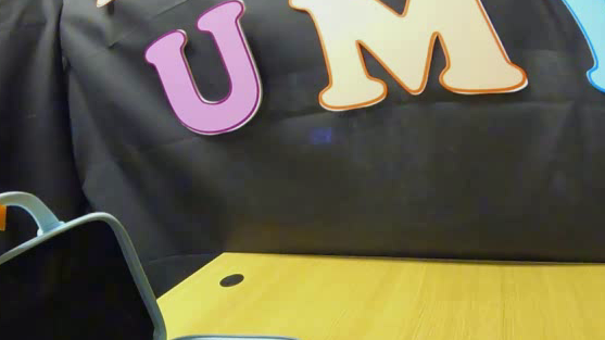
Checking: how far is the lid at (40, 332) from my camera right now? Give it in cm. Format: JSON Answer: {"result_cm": 24.2}
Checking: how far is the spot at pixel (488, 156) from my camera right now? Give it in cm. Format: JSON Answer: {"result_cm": 57.0}
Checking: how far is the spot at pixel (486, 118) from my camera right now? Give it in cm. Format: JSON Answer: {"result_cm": 56.1}
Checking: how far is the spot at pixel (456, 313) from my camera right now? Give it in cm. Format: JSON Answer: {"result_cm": 46.0}
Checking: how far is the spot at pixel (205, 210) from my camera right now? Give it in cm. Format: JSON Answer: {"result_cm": 85.3}
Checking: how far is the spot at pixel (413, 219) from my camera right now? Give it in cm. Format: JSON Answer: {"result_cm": 65.3}
